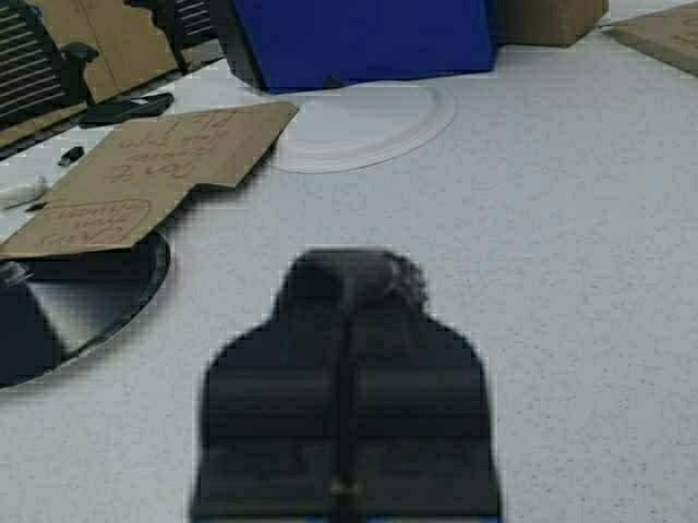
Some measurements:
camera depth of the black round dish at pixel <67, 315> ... 53.9 cm
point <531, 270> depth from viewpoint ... 46.5 cm
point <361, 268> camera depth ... 15.0 cm
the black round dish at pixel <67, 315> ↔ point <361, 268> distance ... 45.8 cm
